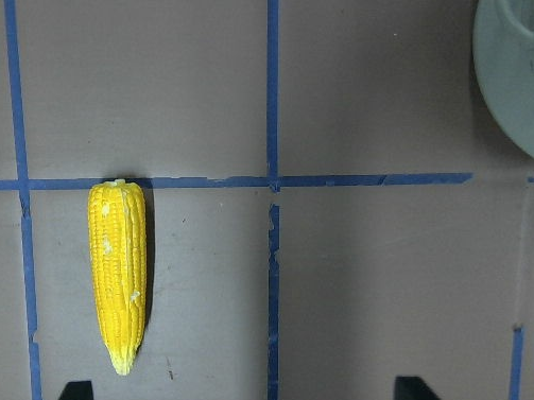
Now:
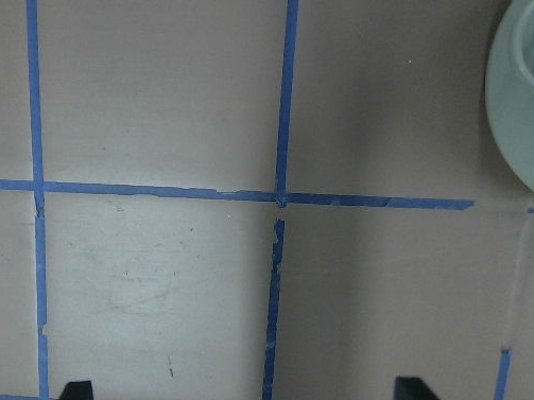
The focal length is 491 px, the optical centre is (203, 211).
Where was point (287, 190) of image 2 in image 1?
[279, 173]
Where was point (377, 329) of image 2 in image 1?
[383, 314]
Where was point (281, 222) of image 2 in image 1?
[276, 207]
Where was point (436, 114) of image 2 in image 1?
[426, 86]
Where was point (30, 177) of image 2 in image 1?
[14, 176]
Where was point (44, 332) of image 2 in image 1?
[35, 339]
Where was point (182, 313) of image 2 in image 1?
[178, 310]
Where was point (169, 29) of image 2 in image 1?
[149, 15]
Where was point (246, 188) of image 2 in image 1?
[238, 174]
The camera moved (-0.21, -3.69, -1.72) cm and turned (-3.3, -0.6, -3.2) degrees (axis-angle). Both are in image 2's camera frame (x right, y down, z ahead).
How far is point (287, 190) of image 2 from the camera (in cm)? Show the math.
Same point in image 1: (279, 173)
Lens distortion: small
Corrected for the turn = (279, 173) rotated by (3.3, 0.6, 3.2) degrees = (288, 149)
Disparity in y = 149 - 190 = -41 px
Pixels from centre = 149 - 211 = -62 px
Depth = (focal length * move down - pixels from centre * move ahead) / disparity = (491 * (-3.69) - (-62) * (-1.72)) / (-41) = (-1811.79 - 106.64) / (-41) = -1918.43 / (-41) = 46.8 cm
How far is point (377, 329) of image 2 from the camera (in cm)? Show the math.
Same point in image 1: (383, 314)
Lens distortion: small
Corrected for the turn = (383, 314) rotated by (3.3, 0.6, 3.2) degrees = (382, 295)
Disparity in y = 295 - 329 = -34 px
Pixels from centre = 295 - 211 = 84 px
Depth = (focal length * move down - pixels from centre * move ahead) / disparity = (491 * (-3.69) - 84 * (-1.72)) / (-34) = (-1811.79 - (-144.48)) / (-34) = -1667.31 / (-34) = 49.0 cm
